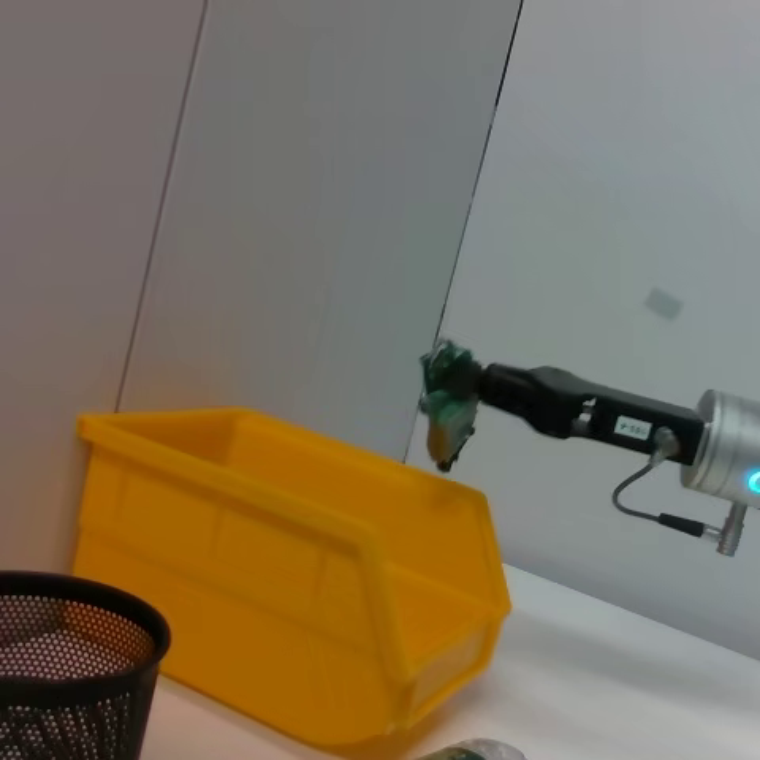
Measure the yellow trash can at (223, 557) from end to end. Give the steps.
Actual span ≈ 23.9 cm
Edges: (78, 506), (493, 652)
Span in the image = √((493 - 78)² + (652 - 506)²) = 440 px
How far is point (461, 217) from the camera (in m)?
0.880
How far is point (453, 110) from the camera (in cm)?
80.6
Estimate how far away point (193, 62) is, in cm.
51.2
